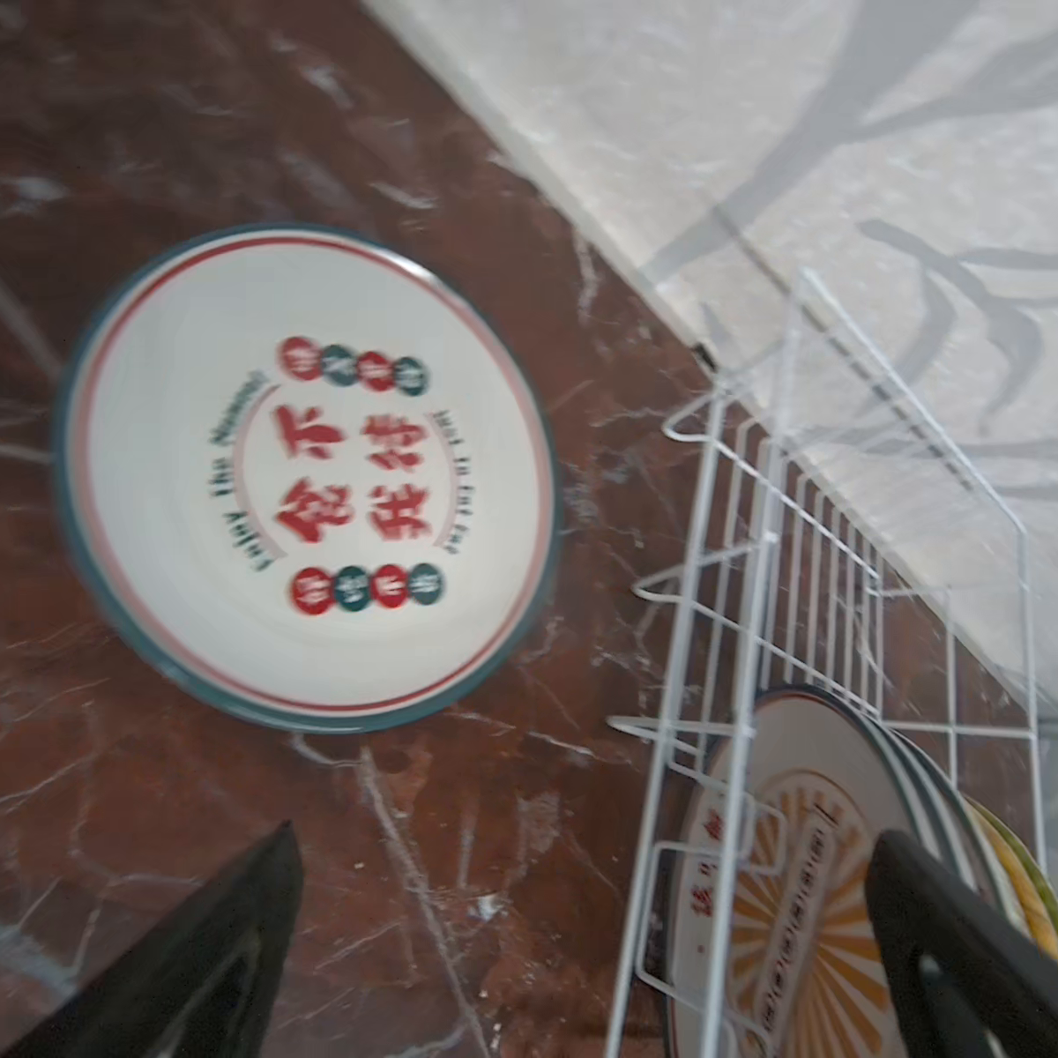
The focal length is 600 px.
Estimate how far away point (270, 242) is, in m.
0.24
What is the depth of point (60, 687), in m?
0.20
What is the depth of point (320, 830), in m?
0.24
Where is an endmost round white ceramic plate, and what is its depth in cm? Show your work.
Position in the image: (305, 457)
Edge pixels: (306, 227), (306, 729)
Apparent size = 729 − 227 = 502 px
Physical size ≈ 19.2 cm
Depth = focal length × physical size ÷ apparent size = 600 × 19.2 ÷ 502 = 22.9 cm
